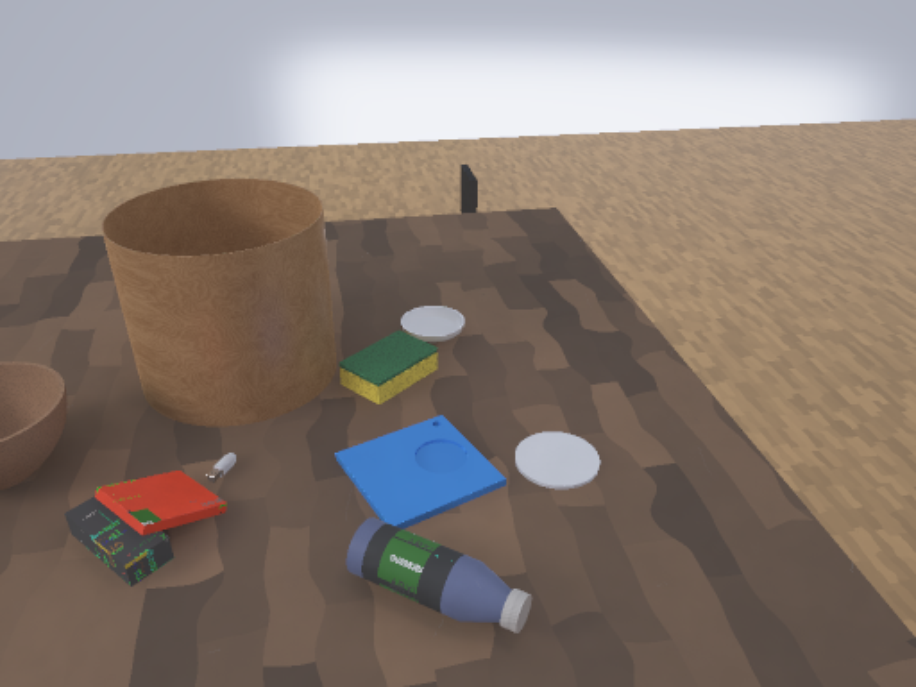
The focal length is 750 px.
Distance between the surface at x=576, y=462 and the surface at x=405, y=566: 23.9 centimeters
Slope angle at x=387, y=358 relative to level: 0°
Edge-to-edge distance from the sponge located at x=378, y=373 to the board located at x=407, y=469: 6.1 centimeters
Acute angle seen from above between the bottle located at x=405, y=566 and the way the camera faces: 62°
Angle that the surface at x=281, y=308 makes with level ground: 90°
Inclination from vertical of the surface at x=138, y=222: 0°
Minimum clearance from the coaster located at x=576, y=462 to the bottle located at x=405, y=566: 14.3 centimeters
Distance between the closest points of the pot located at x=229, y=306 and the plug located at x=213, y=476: 5.9 centimeters
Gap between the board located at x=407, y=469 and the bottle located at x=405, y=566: 2.0 centimeters
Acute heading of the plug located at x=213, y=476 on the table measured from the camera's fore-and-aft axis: 20°
